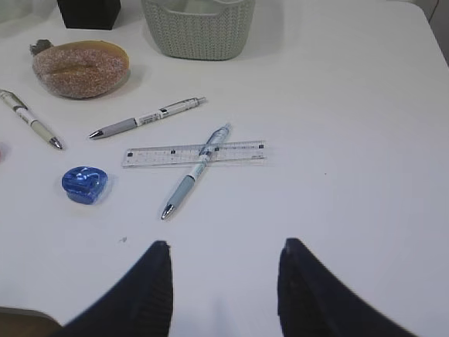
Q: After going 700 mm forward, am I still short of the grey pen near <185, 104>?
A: no
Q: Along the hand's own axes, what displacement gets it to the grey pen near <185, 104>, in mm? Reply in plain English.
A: It's 41 mm to the left, 48 mm down and 368 mm forward.
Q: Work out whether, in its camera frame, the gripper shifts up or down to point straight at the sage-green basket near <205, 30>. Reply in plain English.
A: Camera frame says up.
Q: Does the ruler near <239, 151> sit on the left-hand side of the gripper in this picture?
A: no
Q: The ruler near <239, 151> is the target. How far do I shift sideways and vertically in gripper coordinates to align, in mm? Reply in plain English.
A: The in-plane displacement from the gripper axis to the ruler near <239, 151> amounts to 24 mm to the right and 84 mm down.
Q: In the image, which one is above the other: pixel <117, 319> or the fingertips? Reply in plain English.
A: In the image, the fingertips are above pixel <117, 319>.
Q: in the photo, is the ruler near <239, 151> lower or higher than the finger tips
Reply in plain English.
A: In the photo, the ruler near <239, 151> appears higher than the finger tips.
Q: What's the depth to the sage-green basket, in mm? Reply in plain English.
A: Roughly 496 mm.
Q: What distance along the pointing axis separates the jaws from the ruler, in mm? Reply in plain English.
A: 301 mm.
